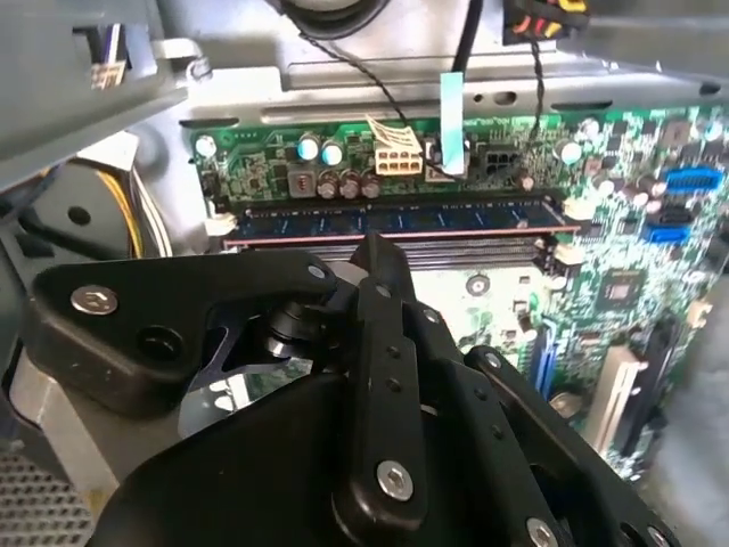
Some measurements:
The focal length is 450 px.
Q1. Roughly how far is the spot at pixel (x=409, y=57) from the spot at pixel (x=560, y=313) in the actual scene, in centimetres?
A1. 14.4 cm.

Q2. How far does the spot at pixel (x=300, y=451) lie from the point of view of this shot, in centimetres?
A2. 6.9 cm.

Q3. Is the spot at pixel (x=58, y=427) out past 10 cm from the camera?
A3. Nope.

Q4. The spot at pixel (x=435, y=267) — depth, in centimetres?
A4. 20.9 cm.

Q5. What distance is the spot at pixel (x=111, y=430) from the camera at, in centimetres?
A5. 6.3 cm.

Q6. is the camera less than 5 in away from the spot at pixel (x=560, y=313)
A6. Nope.

